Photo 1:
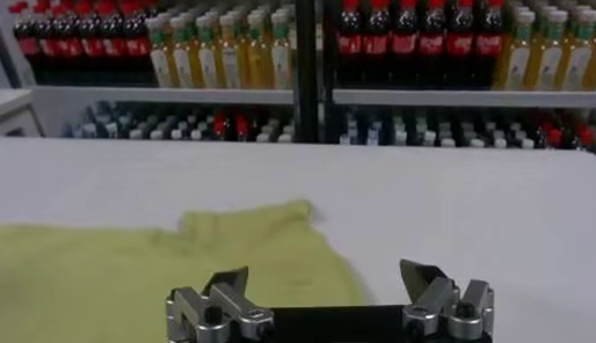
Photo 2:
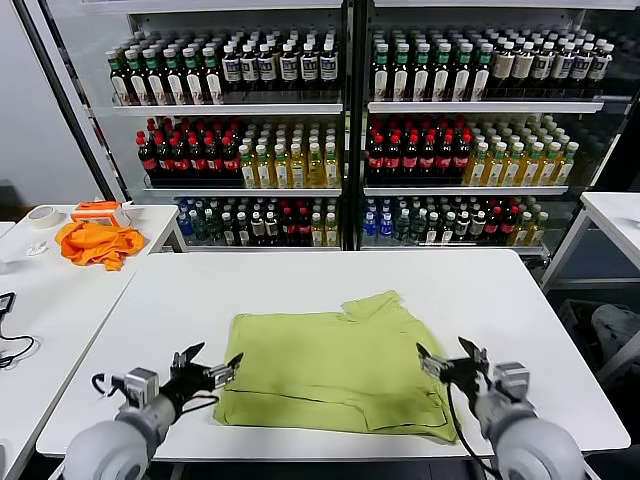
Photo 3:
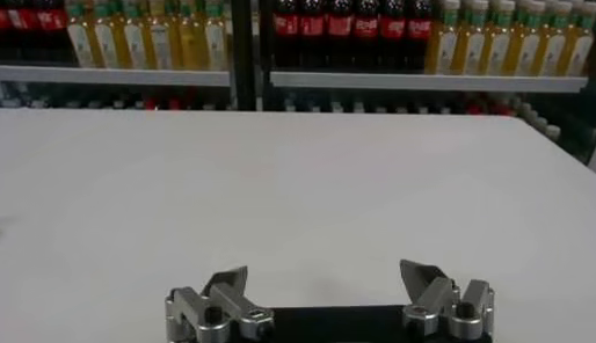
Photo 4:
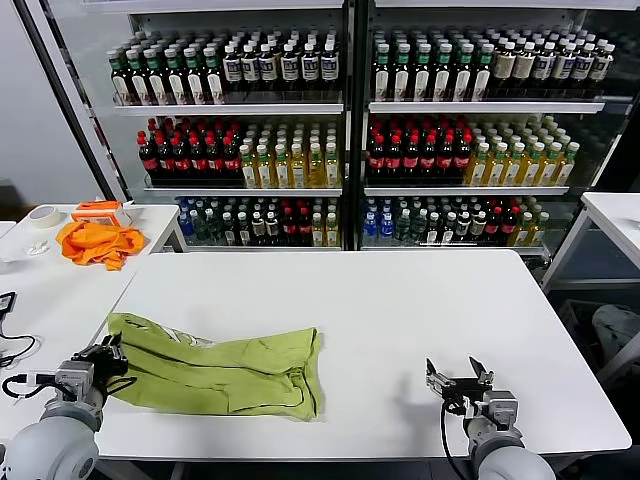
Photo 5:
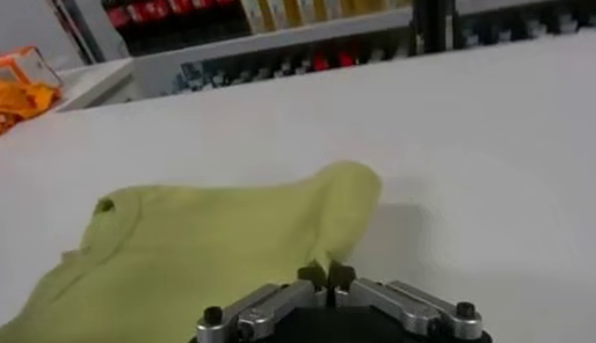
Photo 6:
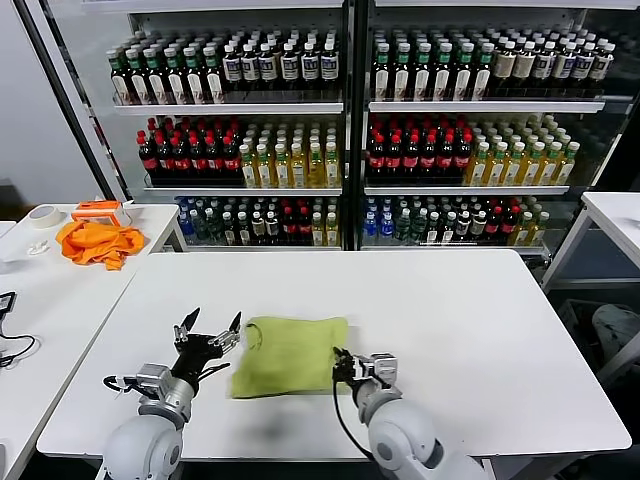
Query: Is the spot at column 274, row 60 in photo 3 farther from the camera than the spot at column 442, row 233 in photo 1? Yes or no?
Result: yes
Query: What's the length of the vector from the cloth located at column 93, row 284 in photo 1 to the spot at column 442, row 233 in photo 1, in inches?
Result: approx. 14.4 inches
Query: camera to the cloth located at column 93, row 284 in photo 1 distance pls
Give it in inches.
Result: approx. 15.0 inches
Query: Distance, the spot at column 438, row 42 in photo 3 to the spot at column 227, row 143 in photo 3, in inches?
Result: approx. 30.0 inches
